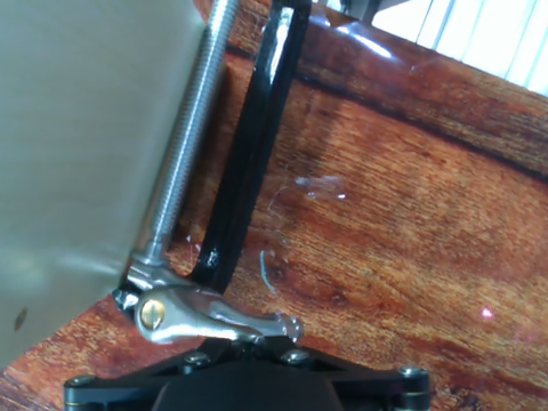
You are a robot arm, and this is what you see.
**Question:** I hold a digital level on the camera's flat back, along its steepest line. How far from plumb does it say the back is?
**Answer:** ~86 degrees.

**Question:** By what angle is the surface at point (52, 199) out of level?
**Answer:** ~89 degrees.

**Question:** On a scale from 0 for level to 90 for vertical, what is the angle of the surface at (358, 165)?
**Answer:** ~0 degrees.

